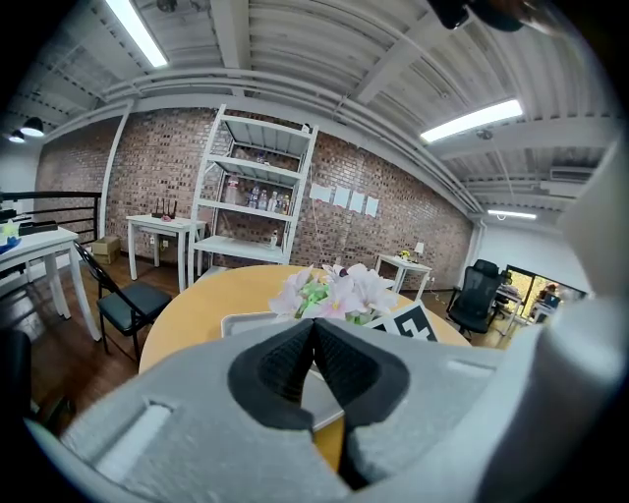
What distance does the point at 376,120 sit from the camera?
1.498m

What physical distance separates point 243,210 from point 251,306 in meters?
1.075

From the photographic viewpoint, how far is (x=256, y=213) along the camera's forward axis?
1.276 metres

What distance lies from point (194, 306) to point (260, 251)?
1177 millimetres

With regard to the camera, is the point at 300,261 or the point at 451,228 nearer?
the point at 300,261

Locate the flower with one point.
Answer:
(329, 292)

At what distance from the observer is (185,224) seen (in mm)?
1267

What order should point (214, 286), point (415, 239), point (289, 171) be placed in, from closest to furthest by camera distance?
point (214, 286)
point (289, 171)
point (415, 239)

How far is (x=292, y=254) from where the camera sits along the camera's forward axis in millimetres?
2122

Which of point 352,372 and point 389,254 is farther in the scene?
point 389,254

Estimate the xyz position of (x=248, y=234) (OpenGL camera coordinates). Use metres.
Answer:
(-0.875, 0.201, -1.851)

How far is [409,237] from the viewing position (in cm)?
267.4

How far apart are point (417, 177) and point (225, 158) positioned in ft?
10.468

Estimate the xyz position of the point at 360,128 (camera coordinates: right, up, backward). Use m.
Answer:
(0.706, 1.888, -1.871)

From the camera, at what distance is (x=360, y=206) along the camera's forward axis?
7.377 feet

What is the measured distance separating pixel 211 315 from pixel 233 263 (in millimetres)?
1796

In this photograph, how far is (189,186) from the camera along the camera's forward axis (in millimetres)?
1517

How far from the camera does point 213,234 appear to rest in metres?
1.719
